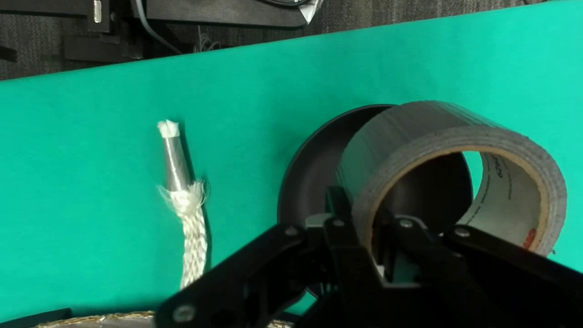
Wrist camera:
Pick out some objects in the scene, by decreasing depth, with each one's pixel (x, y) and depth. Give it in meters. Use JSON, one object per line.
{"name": "black bowl", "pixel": [438, 192], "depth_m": 0.318}
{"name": "white braided rope", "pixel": [187, 205], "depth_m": 0.301}

